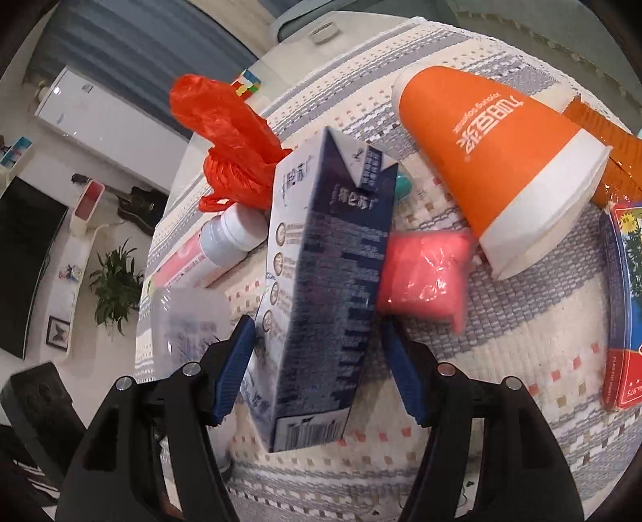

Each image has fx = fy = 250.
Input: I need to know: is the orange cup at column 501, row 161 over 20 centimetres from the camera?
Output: no
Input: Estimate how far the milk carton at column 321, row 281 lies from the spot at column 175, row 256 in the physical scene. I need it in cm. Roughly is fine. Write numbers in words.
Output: nineteen centimetres
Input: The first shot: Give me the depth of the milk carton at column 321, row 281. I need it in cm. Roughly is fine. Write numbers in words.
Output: nine centimetres
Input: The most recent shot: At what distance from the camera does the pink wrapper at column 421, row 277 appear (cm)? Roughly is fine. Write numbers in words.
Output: ten centimetres
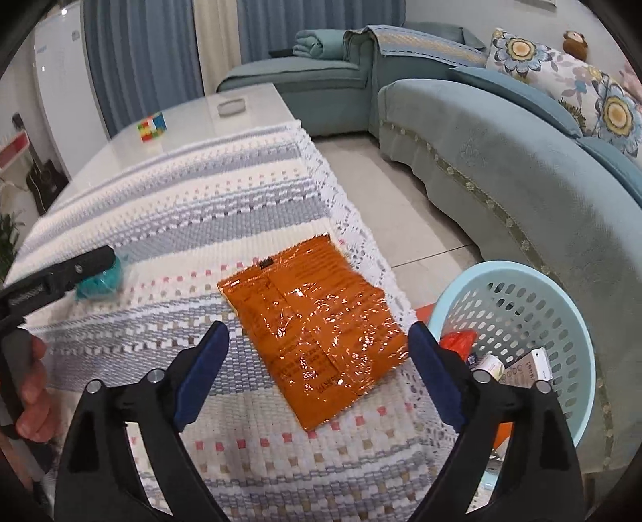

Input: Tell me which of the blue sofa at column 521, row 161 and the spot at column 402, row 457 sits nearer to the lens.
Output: the spot at column 402, row 457
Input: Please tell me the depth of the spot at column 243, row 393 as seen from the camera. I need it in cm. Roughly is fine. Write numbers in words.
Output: twelve centimetres
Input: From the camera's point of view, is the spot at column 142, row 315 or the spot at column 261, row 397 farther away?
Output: the spot at column 142, row 315
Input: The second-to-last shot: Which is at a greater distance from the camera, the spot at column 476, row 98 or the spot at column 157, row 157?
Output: the spot at column 157, row 157
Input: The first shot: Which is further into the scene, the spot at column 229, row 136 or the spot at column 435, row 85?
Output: the spot at column 229, row 136
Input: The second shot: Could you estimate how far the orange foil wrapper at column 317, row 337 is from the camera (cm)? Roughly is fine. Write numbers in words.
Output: thirteen centimetres
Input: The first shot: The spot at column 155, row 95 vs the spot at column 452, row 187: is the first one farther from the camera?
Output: yes
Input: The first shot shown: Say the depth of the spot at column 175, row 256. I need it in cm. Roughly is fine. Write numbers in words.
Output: twenty-one centimetres
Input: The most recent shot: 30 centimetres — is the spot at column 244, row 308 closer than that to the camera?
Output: yes
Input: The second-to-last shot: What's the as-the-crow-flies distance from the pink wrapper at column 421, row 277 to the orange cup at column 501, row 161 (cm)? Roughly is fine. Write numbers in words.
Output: six centimetres
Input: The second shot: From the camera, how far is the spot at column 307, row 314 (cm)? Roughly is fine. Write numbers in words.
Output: fourteen centimetres
